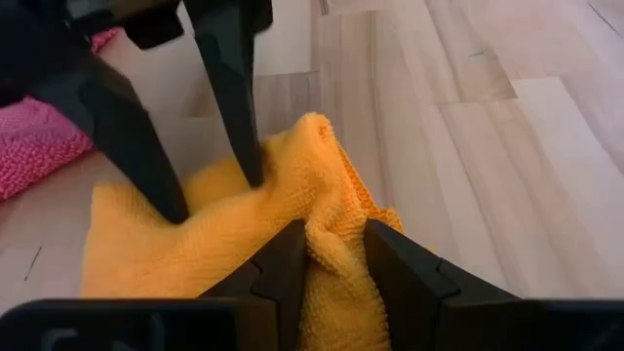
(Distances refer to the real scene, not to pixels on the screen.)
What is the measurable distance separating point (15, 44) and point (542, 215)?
0.179m

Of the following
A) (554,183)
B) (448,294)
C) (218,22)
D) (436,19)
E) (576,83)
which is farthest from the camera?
(436,19)

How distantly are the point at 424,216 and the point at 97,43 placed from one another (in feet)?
0.689

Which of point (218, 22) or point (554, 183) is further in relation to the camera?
point (554, 183)

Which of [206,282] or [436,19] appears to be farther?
[436,19]

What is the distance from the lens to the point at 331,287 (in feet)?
0.318

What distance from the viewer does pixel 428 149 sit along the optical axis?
13.4 cm

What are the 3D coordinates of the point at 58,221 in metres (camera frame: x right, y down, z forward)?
(-0.106, 0.019, 0.132)

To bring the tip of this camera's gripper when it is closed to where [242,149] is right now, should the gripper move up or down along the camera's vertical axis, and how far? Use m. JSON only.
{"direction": "up", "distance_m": 0.028}

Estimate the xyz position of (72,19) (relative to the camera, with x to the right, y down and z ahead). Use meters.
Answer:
(-0.080, -0.053, 0.105)

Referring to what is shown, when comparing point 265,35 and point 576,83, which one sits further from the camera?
point 265,35

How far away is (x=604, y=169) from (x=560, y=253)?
4.3 centimetres

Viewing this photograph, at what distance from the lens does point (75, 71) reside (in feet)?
0.310

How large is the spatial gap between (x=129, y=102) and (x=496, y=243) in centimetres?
13.5

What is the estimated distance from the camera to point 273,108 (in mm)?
154

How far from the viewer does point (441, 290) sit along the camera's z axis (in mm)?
61

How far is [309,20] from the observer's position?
0.620ft

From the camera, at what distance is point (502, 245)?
0.363ft

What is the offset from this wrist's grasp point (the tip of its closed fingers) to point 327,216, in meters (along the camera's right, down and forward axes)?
(-0.005, -0.005, -0.003)

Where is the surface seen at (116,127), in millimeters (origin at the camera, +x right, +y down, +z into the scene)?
(-61, -16, 99)

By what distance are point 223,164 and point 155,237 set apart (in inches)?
1.49

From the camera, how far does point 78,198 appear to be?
5.39 inches

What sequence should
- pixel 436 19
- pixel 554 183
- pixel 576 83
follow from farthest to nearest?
pixel 436 19
pixel 576 83
pixel 554 183

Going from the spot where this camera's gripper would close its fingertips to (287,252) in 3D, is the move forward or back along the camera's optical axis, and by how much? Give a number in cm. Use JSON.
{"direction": "back", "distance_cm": 3.0}

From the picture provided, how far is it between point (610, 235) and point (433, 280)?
0.296 ft

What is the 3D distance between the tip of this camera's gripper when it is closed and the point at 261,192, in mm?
33

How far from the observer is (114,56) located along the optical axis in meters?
0.188
